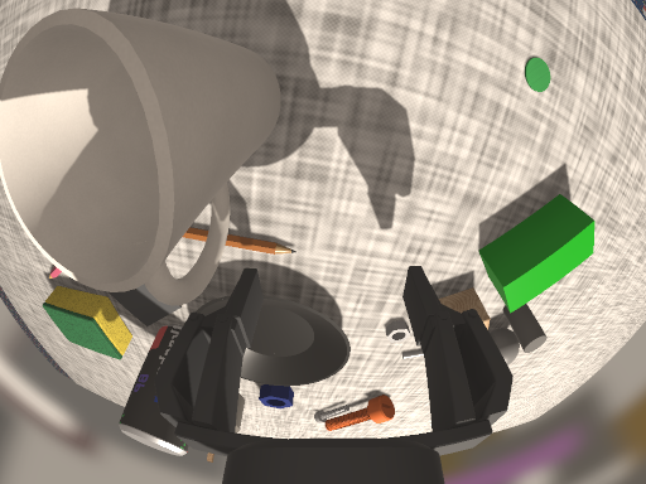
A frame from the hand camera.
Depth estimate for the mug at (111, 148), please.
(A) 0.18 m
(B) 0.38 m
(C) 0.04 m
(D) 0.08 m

D

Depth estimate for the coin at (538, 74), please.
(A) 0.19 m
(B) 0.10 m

B

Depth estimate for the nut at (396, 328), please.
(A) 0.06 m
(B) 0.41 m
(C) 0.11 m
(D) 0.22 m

D

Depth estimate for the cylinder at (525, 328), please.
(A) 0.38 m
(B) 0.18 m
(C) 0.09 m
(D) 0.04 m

B

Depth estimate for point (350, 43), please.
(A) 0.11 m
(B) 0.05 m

A

